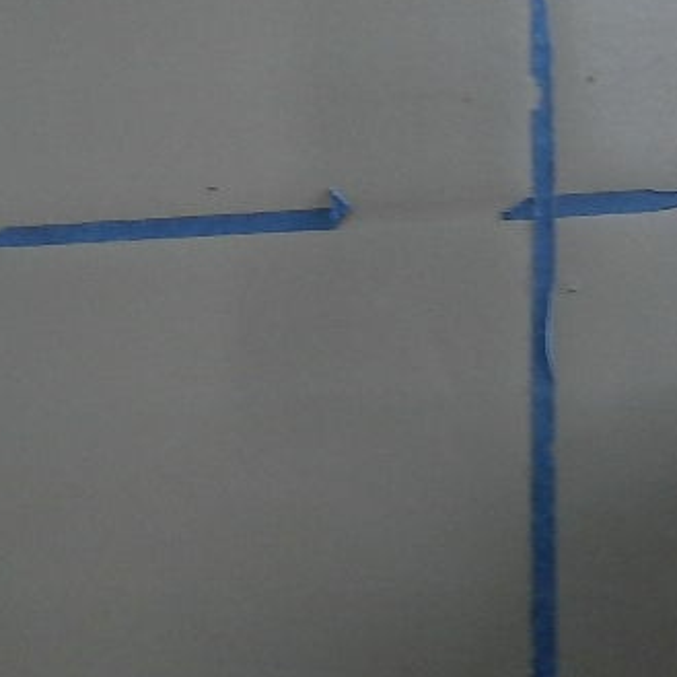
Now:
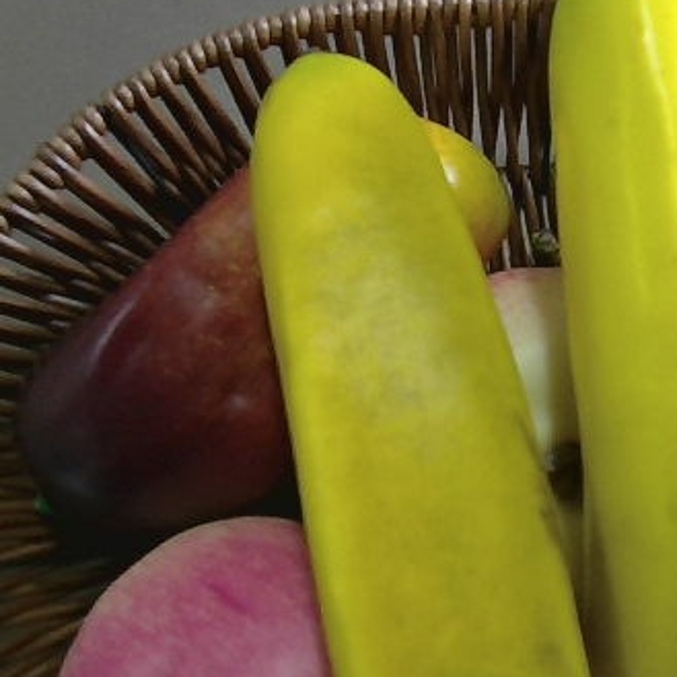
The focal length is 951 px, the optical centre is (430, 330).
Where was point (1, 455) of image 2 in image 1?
out of view
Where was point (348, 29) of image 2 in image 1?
out of view
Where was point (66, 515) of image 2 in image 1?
out of view
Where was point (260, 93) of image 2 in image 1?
out of view
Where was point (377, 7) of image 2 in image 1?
out of view
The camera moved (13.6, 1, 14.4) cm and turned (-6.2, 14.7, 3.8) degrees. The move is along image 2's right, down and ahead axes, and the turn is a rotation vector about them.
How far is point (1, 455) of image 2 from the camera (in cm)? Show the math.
Same point in image 1: out of view, so can't triangulate
Estimated depth ≈ 22.1 cm
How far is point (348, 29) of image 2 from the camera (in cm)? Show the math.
Same point in image 1: out of view, so can't triangulate
Estimated depth ≈ 21.8 cm
